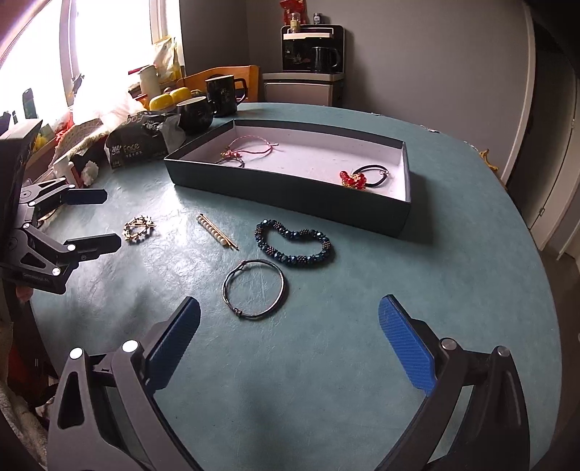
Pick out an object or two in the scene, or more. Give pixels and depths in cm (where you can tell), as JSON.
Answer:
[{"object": "pearl hair pin", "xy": [218, 232], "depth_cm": 20.5}, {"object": "dark shallow box", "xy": [290, 196], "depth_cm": 21.4}, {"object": "gold round hair clip", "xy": [140, 228], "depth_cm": 21.9}, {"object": "black tissue pack", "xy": [141, 141], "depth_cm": 32.1}, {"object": "thin metal bangle", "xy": [254, 290]}, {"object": "blue bead bracelet", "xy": [294, 245]}]

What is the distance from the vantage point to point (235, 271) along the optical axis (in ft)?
0.574

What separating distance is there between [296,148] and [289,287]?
0.248 m

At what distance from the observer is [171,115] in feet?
1.160

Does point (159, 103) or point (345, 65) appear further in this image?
point (345, 65)

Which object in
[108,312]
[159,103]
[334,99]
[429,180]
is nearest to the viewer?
[108,312]

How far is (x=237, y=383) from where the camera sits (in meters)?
0.114

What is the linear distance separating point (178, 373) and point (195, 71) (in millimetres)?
1379

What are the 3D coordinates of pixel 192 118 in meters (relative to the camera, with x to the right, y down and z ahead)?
(-0.204, -0.259, 0.403)

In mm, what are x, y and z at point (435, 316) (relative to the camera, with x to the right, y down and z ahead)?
(114, 60, 136)

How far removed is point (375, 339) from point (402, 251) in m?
0.090

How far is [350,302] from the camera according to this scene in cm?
15.3

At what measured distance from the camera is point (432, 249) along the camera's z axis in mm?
184

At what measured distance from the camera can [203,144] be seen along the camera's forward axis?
31.3cm

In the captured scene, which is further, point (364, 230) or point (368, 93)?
point (368, 93)

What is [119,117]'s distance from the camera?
0.343m

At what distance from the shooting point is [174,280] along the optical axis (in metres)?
0.169

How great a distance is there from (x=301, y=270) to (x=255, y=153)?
0.698 ft
